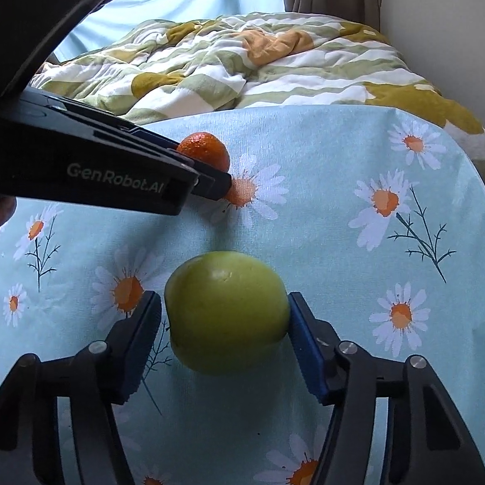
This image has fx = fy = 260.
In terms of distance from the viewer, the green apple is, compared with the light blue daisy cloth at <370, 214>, closer.
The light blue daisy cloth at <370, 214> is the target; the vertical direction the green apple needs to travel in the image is up.
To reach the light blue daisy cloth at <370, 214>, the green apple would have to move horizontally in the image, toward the right.
